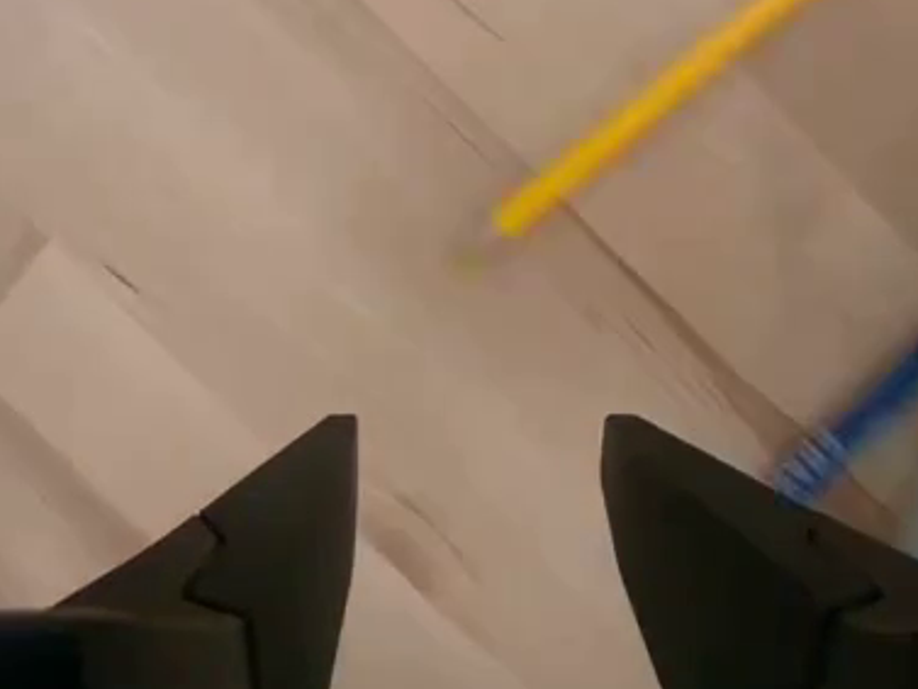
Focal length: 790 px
Lining the jaws up with the blue pen requires a translation of 8.1 cm to the right and 3.5 cm down.
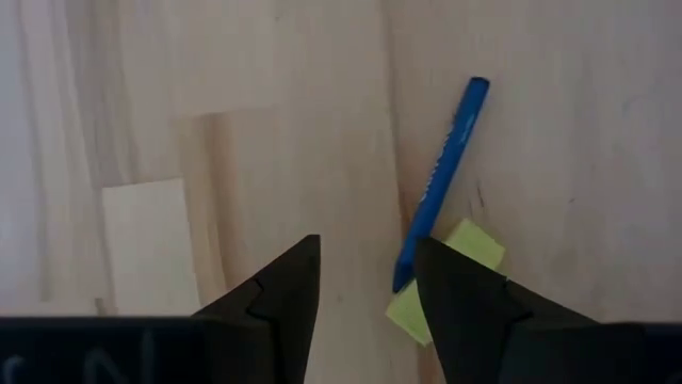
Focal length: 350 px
Lining the jaws up with the blue pen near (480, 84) requires a translation of 4.1 cm to the right and 5.0 cm up.
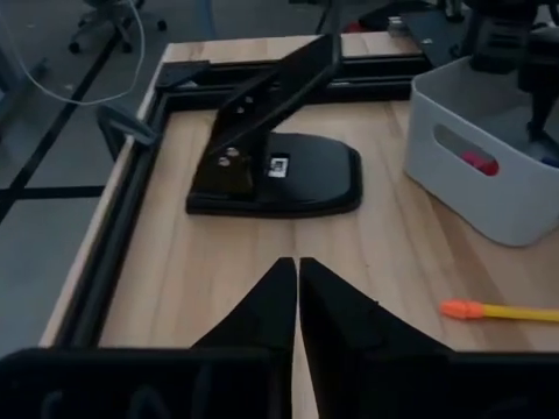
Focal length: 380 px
Lining the jaws up with the yellow pencil requires a translation of 11.3 cm to the right and 8.5 cm down.
